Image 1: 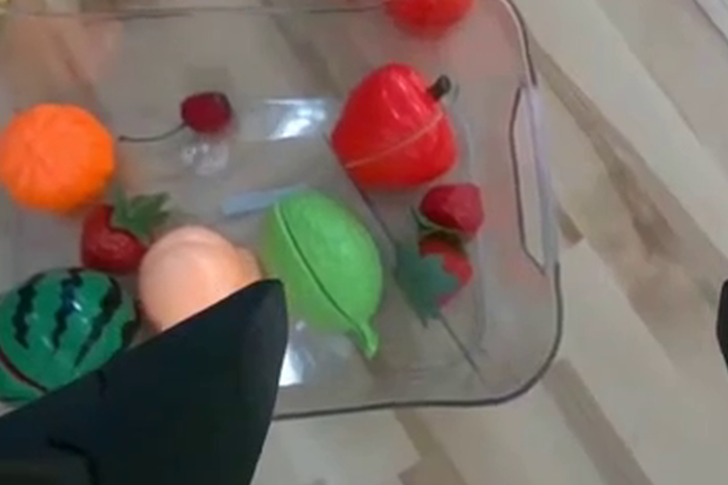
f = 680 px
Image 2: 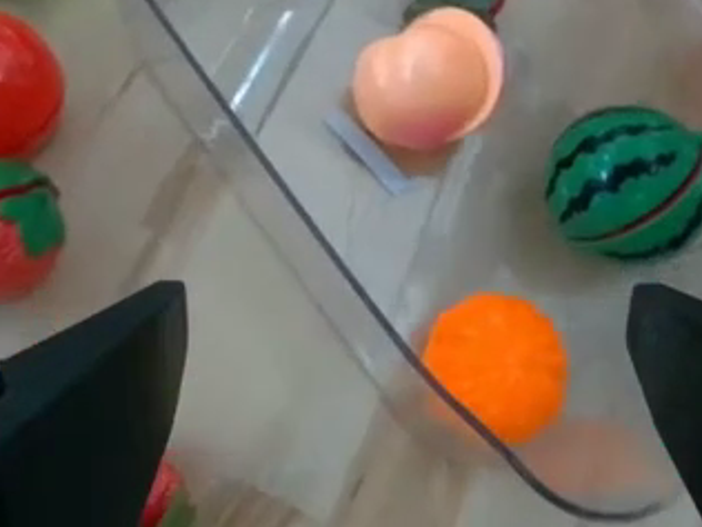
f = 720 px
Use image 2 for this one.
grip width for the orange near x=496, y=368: 5.0 centimeters
